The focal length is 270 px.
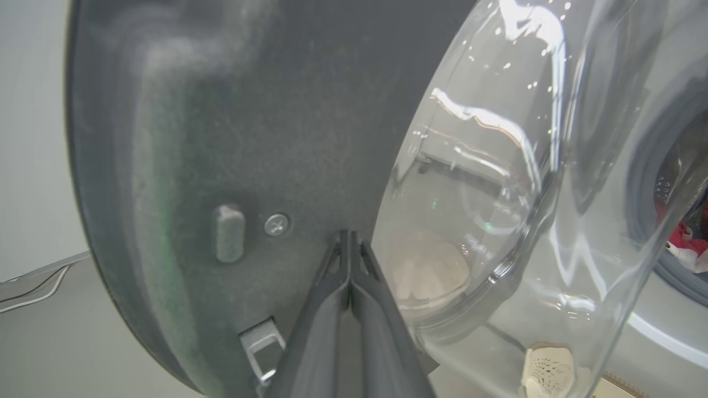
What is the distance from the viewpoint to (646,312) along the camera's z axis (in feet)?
1.290

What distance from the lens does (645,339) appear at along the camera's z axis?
401 mm
